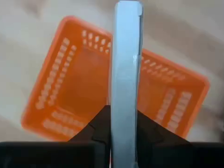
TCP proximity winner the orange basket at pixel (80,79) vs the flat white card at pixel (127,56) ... flat white card
